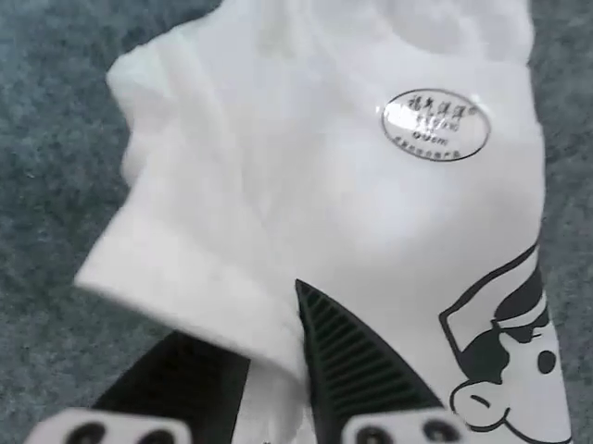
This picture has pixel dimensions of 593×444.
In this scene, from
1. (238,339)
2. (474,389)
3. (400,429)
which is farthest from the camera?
(474,389)

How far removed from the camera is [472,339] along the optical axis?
183 millimetres

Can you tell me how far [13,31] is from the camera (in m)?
0.137

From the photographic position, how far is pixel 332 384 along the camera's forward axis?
89mm

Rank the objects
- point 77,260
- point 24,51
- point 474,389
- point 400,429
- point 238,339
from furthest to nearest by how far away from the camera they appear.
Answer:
point 474,389 > point 77,260 > point 24,51 > point 238,339 > point 400,429

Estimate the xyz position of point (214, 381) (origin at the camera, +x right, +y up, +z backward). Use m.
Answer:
(-0.020, -0.034, -0.090)

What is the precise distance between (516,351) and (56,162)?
206 millimetres

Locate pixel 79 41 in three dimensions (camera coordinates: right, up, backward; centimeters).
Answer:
(-7.6, 6.1, -14.0)

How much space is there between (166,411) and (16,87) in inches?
5.05

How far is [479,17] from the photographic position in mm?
135

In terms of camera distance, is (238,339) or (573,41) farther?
(573,41)

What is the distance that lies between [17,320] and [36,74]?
0.337 feet

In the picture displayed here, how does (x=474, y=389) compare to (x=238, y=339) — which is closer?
(x=238, y=339)

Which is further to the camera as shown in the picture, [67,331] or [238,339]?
[67,331]

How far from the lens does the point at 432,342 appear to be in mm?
177

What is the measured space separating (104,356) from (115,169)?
0.281 ft

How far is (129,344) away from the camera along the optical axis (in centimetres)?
18.3

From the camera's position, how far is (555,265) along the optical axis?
0.180 m

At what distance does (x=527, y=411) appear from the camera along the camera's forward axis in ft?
0.656

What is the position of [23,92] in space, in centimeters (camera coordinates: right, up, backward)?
(-9.8, 4.5, -14.5)

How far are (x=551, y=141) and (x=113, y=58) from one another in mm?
162

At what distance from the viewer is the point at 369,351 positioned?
9.8 cm

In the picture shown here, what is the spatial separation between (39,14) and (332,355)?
0.142 metres
